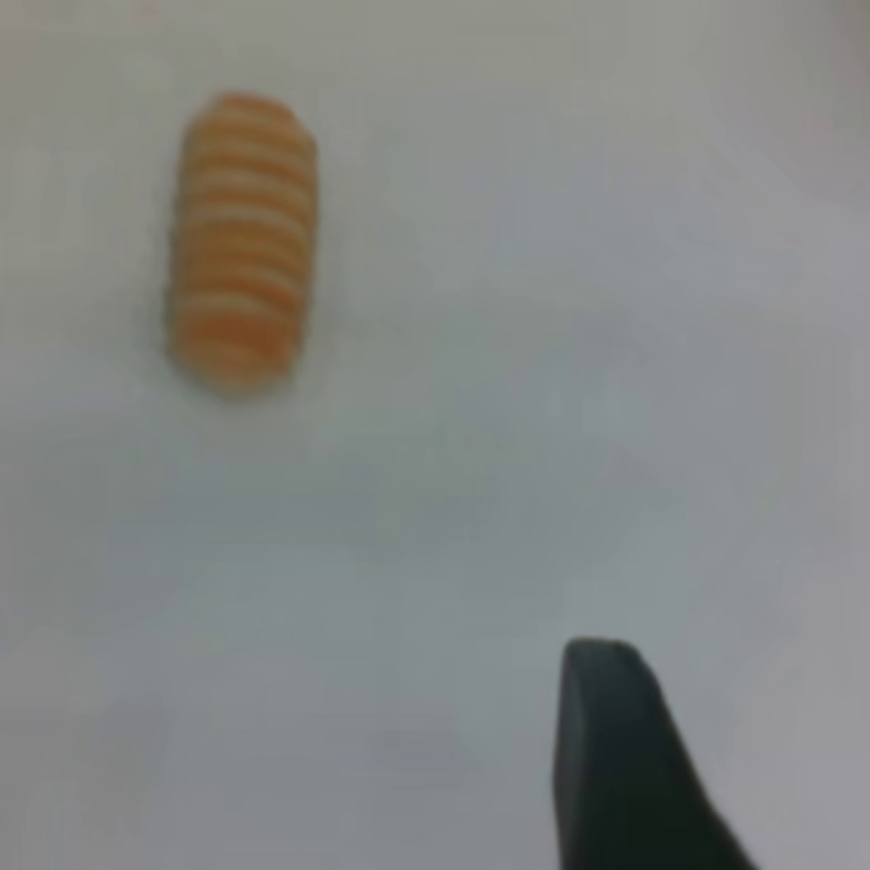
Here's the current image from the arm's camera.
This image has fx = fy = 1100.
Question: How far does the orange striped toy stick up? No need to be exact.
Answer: 4 cm

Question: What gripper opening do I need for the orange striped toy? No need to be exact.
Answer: 6 cm

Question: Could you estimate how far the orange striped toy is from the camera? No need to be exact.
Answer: 47 cm

